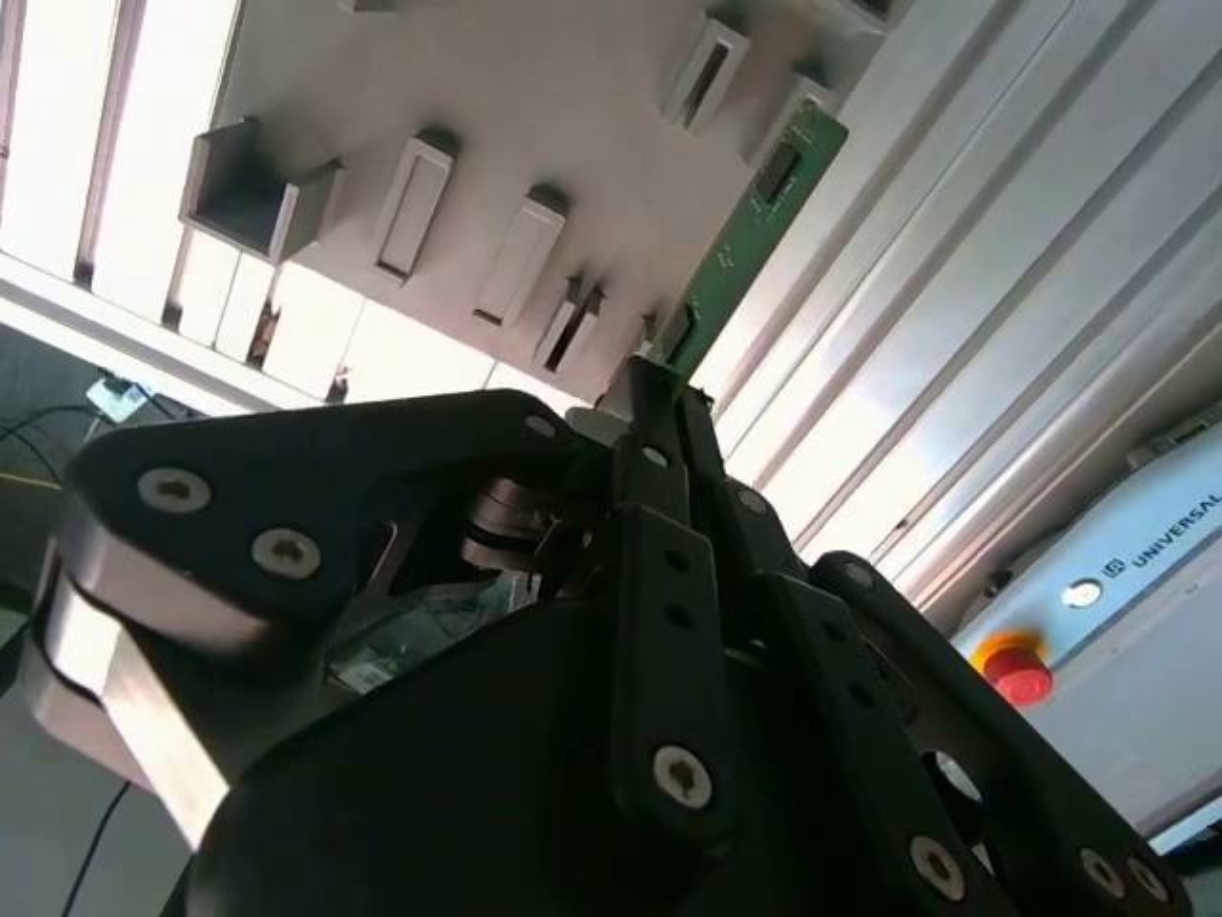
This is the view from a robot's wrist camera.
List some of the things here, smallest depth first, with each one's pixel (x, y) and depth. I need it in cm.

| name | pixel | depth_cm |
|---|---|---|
| gray rectangular socket | [804, 88] | 25.6 |
| gray rectangular socket | [705, 75] | 25.9 |
| gray metal plate | [569, 94] | 28.0 |
| gray rectangular socket | [419, 184] | 29.1 |
| gray rectangular socket | [535, 228] | 29.6 |

